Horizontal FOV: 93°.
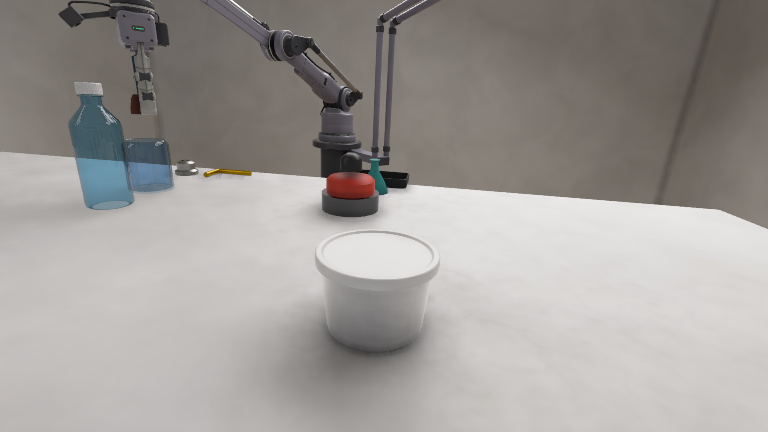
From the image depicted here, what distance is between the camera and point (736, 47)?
2.16 m

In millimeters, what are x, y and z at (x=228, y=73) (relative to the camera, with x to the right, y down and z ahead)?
(-1248, -1144, 2943)

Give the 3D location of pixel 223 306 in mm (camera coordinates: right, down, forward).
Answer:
(-149, 84, 341)

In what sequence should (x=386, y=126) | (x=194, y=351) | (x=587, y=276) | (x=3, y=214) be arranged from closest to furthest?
(x=194, y=351)
(x=587, y=276)
(x=3, y=214)
(x=386, y=126)

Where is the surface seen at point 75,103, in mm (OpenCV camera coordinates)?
(-2042, -745, 2427)

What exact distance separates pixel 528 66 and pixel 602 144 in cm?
79.7

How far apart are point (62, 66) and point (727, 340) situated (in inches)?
128.11

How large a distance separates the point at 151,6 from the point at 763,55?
2831 mm

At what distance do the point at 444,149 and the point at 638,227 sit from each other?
7.598ft

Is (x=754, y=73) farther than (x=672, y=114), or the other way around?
(x=672, y=114)

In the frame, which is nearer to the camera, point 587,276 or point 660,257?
point 587,276

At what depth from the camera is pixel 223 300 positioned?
0.35 m

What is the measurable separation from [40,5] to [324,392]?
307.8 cm

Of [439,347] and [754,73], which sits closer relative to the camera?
[439,347]

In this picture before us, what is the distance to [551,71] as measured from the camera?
2610mm

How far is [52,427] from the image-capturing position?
8.43 inches

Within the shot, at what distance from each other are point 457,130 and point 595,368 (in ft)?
8.81

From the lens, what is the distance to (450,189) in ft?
2.71

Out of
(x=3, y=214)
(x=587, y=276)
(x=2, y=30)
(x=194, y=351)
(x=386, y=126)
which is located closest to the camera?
(x=194, y=351)

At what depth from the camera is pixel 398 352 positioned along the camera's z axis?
0.29m

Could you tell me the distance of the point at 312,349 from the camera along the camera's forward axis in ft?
0.95

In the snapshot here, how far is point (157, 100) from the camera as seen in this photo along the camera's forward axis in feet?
10.16

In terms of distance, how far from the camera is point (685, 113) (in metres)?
2.55
